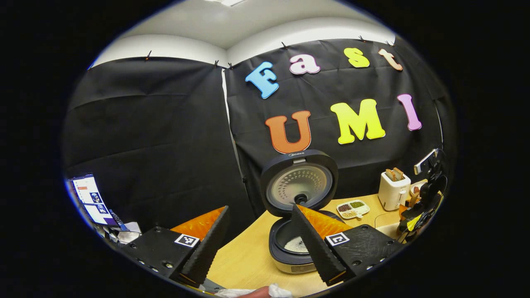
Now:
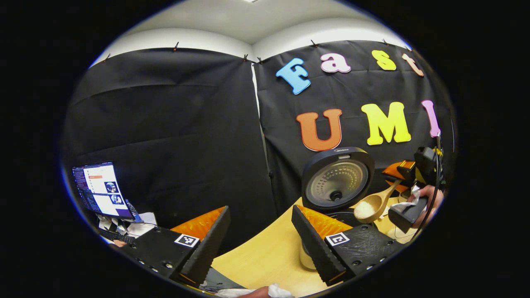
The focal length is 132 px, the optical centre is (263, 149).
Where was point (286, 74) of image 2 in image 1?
[255, 79]
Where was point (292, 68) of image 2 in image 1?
[261, 72]
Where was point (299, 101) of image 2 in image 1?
[268, 105]
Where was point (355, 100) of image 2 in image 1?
[324, 100]
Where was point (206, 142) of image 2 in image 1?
[178, 151]
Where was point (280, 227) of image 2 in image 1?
[255, 231]
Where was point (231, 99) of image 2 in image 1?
[200, 106]
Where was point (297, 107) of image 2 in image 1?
[266, 111]
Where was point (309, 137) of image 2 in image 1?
[278, 140]
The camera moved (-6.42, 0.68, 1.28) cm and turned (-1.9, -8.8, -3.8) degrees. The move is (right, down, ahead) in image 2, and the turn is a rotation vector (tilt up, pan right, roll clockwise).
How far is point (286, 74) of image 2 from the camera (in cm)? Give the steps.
In image 1: (255, 79)
Lens distortion: too large to triangulate
Depth ~ 89.8 cm
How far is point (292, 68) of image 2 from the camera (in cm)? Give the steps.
In image 1: (261, 72)
Lens distortion: too large to triangulate
Depth ~ 87.7 cm
